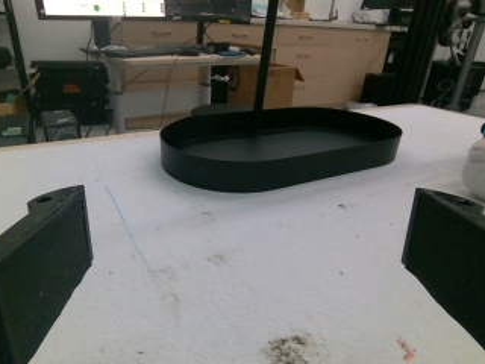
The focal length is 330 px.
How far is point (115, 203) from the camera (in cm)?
27.0
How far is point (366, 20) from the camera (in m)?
3.159
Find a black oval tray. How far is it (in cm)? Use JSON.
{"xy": [255, 161], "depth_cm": 28.0}
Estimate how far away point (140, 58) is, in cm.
143.4
